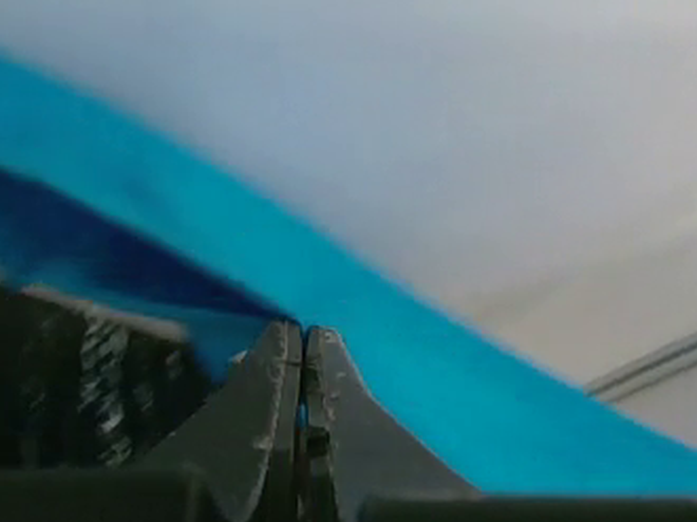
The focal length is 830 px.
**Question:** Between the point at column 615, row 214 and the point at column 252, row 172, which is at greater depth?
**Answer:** The point at column 615, row 214.

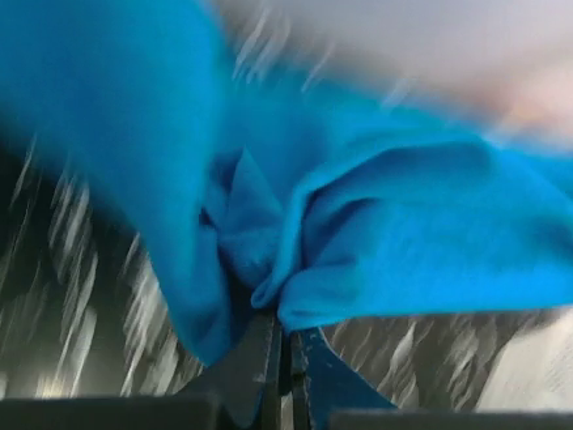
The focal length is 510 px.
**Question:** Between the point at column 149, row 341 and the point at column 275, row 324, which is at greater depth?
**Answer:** The point at column 149, row 341.

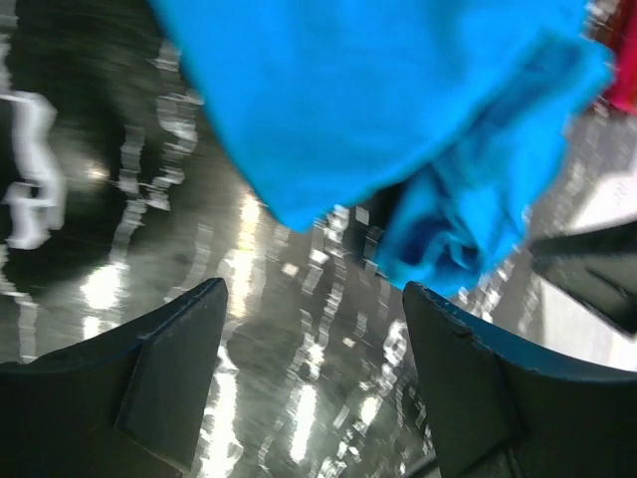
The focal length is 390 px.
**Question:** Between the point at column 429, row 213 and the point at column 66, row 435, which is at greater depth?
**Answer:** The point at column 429, row 213.

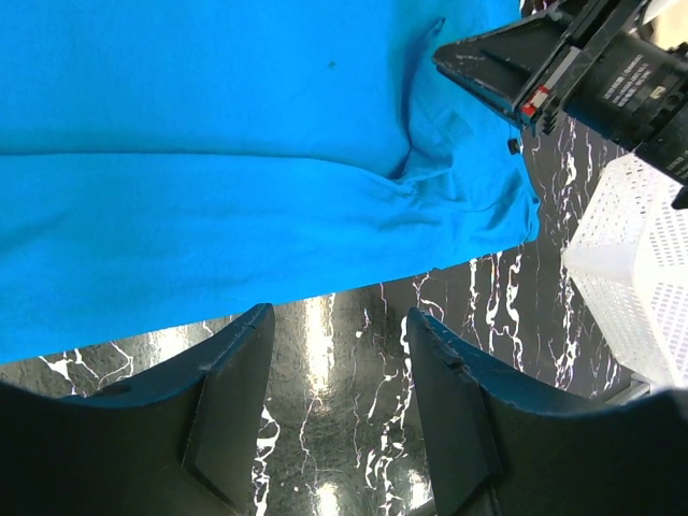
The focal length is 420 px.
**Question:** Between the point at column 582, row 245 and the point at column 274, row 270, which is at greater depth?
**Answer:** The point at column 582, row 245.

